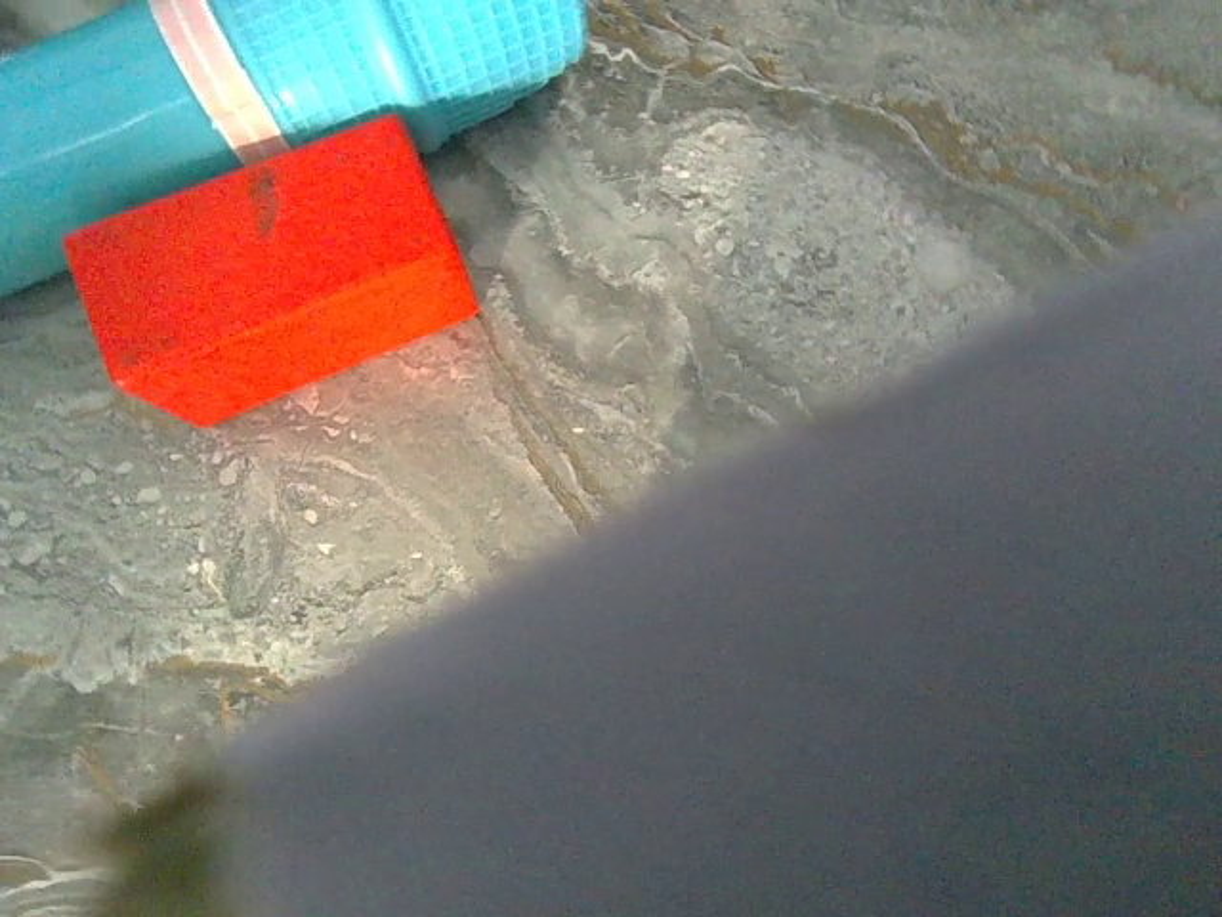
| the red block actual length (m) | 0.059 |
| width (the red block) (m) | 0.038 |
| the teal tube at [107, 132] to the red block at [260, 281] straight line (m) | 0.036 |
